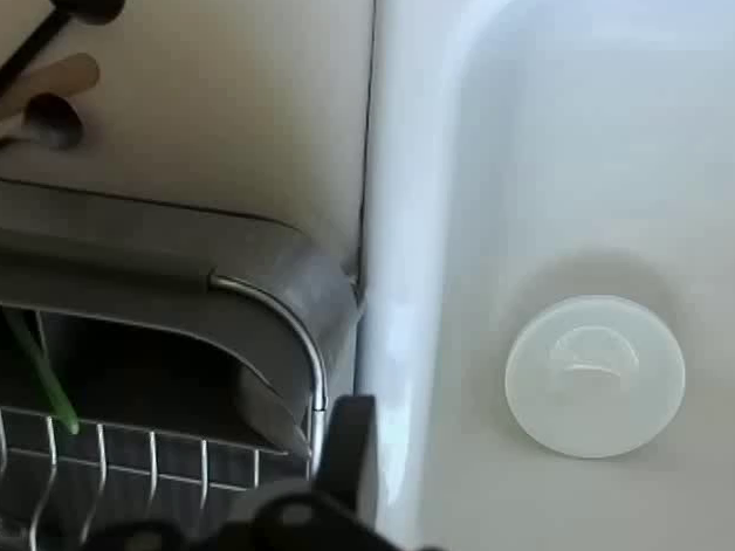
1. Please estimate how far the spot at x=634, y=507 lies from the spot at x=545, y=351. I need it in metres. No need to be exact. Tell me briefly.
Looks like 0.16 meters.
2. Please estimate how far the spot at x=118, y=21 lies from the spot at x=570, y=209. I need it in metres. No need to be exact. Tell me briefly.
Looks like 0.33 meters.
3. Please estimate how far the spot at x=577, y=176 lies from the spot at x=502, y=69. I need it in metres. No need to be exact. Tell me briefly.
Looks like 0.10 meters.
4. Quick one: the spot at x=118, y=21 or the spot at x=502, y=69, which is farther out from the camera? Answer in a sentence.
I think the spot at x=502, y=69.
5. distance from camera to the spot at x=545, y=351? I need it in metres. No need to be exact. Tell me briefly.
0.64 meters, roughly.
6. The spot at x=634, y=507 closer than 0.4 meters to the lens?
no
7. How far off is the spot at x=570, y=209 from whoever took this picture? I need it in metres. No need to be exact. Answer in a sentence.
That's 0.62 meters.
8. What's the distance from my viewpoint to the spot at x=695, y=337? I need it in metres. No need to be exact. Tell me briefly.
0.65 meters, roughly.
